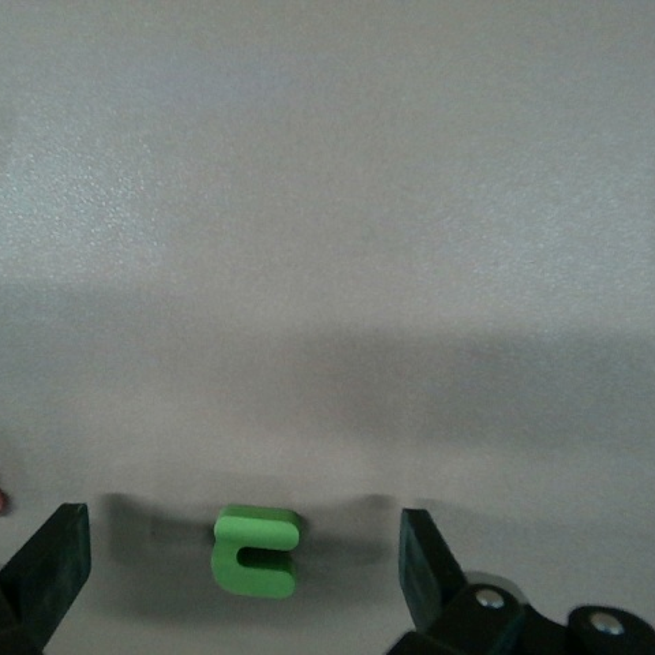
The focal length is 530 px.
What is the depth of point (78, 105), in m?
0.146
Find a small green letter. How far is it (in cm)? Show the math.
Position in the image: (257, 549)
Edges: (251, 597), (259, 508)
Size in the image = √((259 - 251)² + (597 - 508)²) = 89 px
Physical size ≈ 2.5 cm
Distance = focal length · physical size / size in the image = 530 · 2.5 / 89 = 14.9 cm
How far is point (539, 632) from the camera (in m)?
0.101
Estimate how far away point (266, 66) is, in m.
0.143
